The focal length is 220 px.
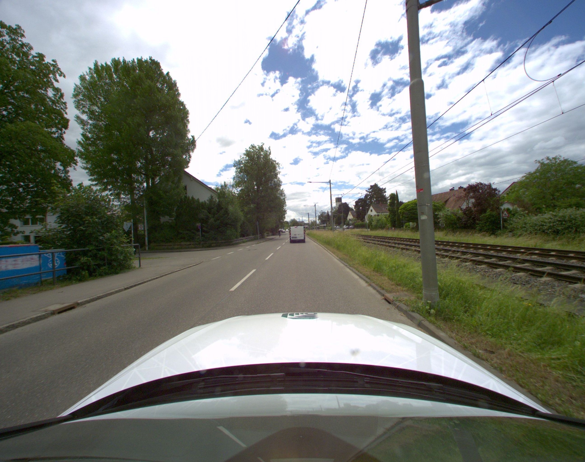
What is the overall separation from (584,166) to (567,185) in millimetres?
3063

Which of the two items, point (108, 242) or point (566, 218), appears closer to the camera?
point (108, 242)

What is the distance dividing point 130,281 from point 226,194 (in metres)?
22.0

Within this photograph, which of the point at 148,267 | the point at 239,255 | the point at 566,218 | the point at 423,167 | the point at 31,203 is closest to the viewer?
the point at 423,167

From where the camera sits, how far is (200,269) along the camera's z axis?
9.61 meters

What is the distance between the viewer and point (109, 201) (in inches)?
377

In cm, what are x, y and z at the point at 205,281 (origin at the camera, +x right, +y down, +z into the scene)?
(-288, 162, 688)

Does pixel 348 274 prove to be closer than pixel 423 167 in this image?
No

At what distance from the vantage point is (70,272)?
830 cm

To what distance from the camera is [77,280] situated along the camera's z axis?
305 inches

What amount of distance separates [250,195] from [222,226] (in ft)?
48.2

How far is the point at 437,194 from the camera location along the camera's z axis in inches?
2095

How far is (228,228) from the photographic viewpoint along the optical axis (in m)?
27.1

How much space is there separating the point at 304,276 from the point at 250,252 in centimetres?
1008

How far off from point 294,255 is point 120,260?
8.13 metres

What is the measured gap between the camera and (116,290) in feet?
21.6

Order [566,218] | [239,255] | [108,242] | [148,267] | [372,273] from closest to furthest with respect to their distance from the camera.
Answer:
[372,273]
[108,242]
[148,267]
[239,255]
[566,218]

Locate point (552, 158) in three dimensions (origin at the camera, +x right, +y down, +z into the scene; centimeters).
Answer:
(3921, -1078, 3358)

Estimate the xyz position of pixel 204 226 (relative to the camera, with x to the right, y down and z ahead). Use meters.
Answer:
(-11.33, -0.34, 26.95)

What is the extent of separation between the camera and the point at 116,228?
9.66 m

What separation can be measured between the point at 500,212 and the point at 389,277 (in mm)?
25694

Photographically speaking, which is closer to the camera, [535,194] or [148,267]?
[148,267]

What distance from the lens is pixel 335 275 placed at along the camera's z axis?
700 centimetres
